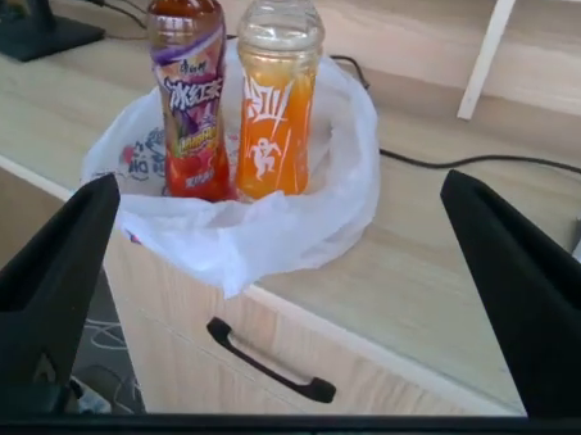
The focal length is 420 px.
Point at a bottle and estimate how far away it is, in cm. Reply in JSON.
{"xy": [281, 32], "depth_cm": 29.2}
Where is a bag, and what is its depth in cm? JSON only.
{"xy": [232, 241], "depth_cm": 28.2}
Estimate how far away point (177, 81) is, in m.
0.323
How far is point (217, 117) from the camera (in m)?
0.365
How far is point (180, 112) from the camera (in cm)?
34.5
